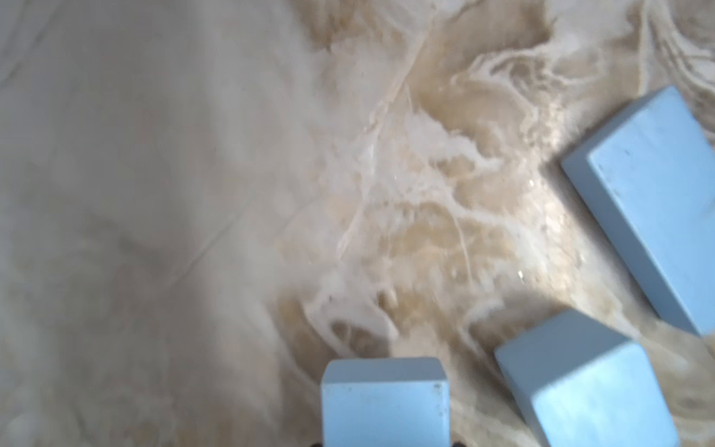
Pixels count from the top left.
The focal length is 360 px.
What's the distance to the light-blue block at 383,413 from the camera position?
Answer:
Around 7.3 centimeters.
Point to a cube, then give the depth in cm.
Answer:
586,403, 8.0 centimeters
